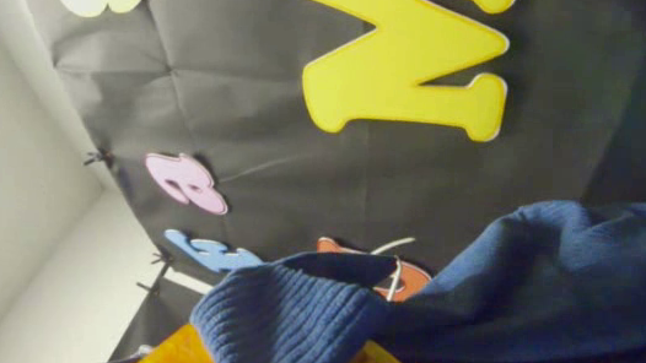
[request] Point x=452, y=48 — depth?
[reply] 43.1 centimetres
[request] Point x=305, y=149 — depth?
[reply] 64.0 centimetres
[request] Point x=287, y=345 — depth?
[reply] 9.7 centimetres
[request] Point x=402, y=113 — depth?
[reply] 52.6 centimetres
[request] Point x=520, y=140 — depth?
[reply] 48.2 centimetres
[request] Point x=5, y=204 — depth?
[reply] 145.8 centimetres
